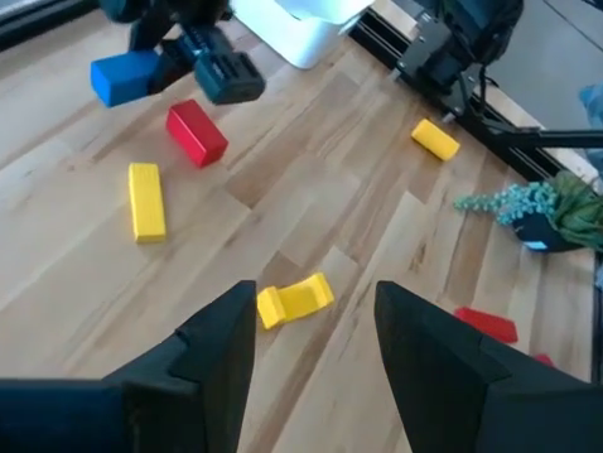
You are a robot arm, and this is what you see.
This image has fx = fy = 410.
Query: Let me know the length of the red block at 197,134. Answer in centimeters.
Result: Roughly 6 cm.
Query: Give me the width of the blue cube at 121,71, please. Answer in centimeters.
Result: Roughly 5 cm.
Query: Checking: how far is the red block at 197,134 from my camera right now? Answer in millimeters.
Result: Roughly 395 mm.
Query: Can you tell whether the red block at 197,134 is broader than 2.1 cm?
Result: Yep.
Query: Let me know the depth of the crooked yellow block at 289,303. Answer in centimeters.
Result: Roughly 37 cm.
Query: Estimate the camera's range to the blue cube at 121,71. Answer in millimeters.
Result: Roughly 354 mm.
